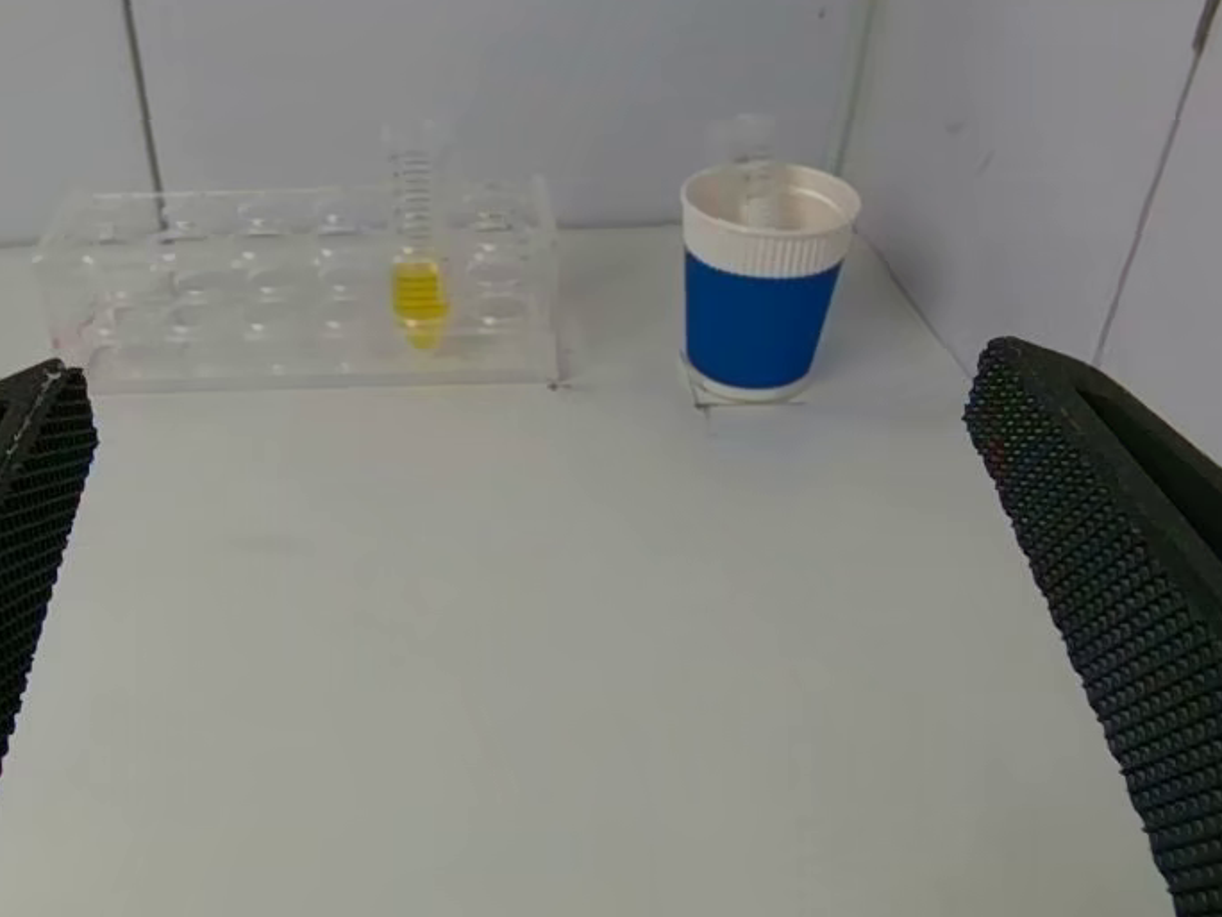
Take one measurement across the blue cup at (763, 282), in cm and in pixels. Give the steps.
Actual span ~ 6.4 cm
Edges: (685, 285), (837, 281)
Apparent span = sqrt((837 - 685)**2 + (285 - 281)**2) = 152 px
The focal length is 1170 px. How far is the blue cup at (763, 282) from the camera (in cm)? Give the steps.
Distance = focal length * actual span / apparent span = 1170 * 6.4 / 152 = 49.3 cm
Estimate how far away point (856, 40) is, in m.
0.65
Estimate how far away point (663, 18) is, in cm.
63.8
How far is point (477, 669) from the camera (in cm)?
40.3
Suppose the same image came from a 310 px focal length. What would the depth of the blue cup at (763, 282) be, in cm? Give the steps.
Distance = focal length * actual span / apparent span = 310 * 6.4 / 152 = 13.1 cm
